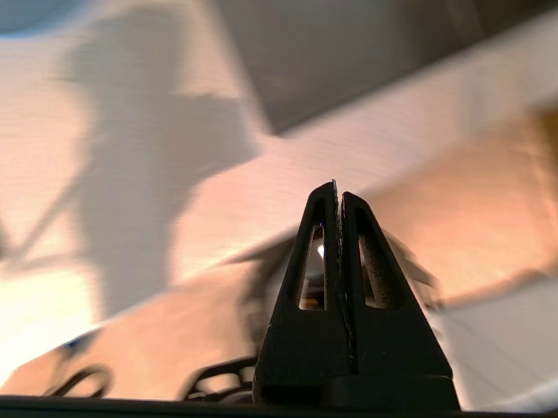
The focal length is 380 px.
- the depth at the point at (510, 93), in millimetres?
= 485
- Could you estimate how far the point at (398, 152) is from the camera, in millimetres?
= 445
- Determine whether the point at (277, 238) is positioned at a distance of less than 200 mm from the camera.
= no
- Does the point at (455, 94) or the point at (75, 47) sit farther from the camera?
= point at (455, 94)
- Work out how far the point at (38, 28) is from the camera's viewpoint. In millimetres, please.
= 354
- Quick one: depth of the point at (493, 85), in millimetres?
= 480
